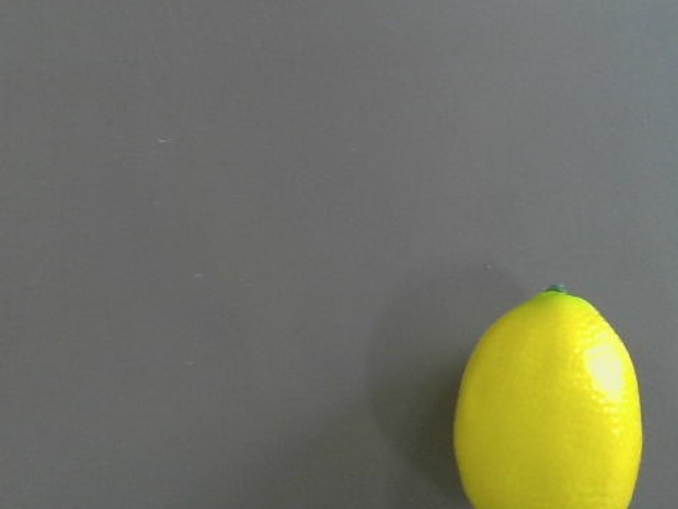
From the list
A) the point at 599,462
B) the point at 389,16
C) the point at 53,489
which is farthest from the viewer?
the point at 389,16

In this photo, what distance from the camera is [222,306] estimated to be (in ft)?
0.898

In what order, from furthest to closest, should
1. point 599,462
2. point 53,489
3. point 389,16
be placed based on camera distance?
point 389,16 > point 53,489 > point 599,462

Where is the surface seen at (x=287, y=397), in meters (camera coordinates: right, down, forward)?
(-0.021, 0.058, 0.272)

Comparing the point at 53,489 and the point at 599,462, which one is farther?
the point at 53,489

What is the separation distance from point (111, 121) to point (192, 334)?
95mm

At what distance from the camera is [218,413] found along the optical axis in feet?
0.885

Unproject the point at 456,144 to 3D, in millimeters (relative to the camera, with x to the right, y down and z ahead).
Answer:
(51, -48, 285)

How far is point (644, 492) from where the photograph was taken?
27.4 cm

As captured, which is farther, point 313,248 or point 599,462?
point 313,248

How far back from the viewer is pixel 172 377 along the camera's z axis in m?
0.270

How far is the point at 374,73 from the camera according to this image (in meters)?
0.286

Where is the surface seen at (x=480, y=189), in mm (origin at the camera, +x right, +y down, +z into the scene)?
(61, -28, 284)

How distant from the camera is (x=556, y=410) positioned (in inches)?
8.49

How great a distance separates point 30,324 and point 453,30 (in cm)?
21.5

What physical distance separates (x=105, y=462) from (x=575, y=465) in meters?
0.175

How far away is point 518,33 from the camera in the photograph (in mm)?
291

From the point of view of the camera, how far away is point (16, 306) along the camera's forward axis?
0.269m

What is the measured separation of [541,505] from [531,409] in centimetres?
3.0

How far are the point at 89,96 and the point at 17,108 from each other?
29 mm

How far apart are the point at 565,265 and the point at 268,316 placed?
0.416ft

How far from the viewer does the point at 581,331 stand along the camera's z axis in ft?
0.744
